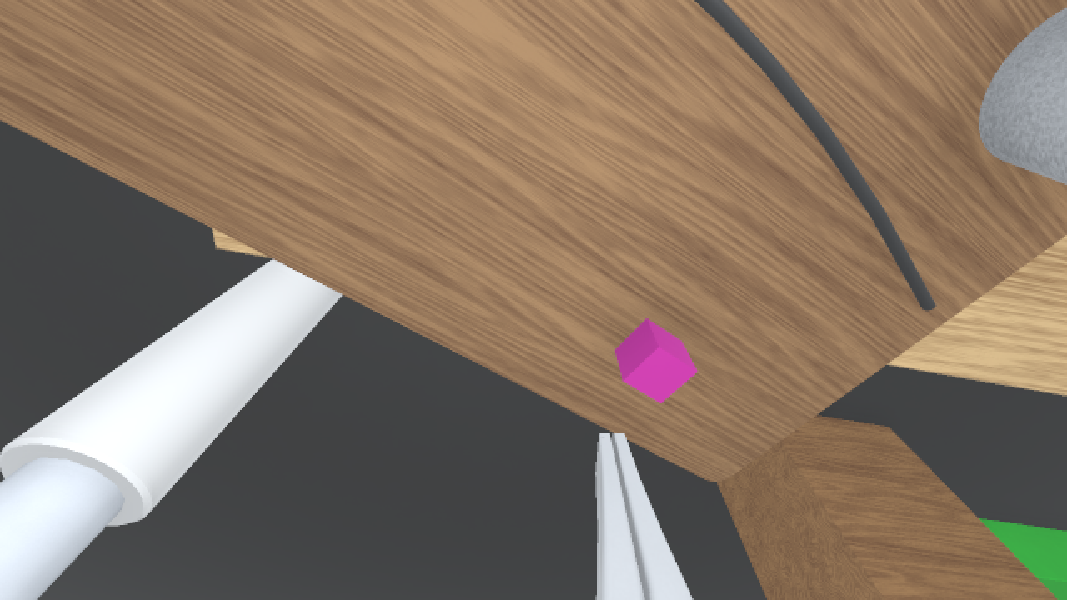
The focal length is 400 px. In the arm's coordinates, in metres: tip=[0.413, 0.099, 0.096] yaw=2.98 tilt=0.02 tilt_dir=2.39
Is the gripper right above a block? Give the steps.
Block: at (654, 360)
Going straight down, the gripper lands at: (579, 284)
Gap right in the picture ≈ 0.036 m
Gap up in the picture ≈ -0.030 m
Picture right, in the arm's axes = (cos(yaw), sin(yaw)) = (cos(2.98), sin(2.98)) = (-0.987, 0.161)
Picture up, in the arm's axes = (-sin(yaw), cos(yaw)) = (-0.161, -0.987)
Move = gap right * picture right + gap up * picture up = 0.036 * (-0.987, 0.161) + (-0.030) * (-0.161, -0.987) = (-0.031, 0.035) m
Goal = tip + move = (0.413, 0.099) + (-0.031, 0.035) = (0.382, 0.134) m
Distance to move = sqrt((-0.031)^2 + 0.035^2) = 0.047 m
Lined up (within 0.02 m)? 0.047 >= 0.02, so no
